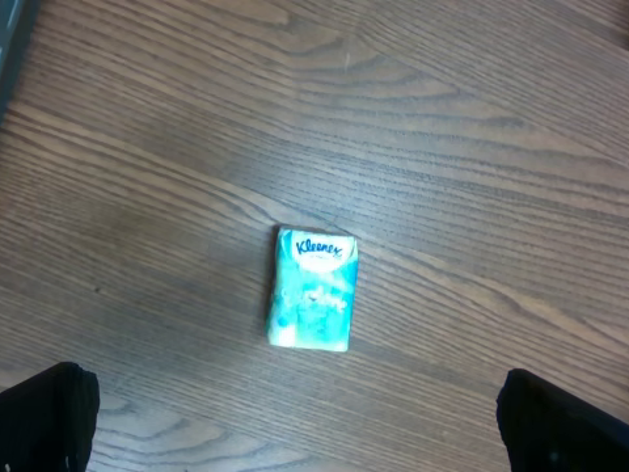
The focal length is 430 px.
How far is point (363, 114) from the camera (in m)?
0.296
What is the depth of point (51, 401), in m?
0.082
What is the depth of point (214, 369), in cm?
29.2
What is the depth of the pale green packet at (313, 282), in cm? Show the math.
Physical size ~ 7.3 cm
Edge pixels: (306, 347), (319, 233)
Apparent size = sqrt((319 - 306)**2 + (347 - 233)**2) = 115 px
Distance = focal length * physical size / apparent size = 430 * 7.3 / 115 = 27.3 cm
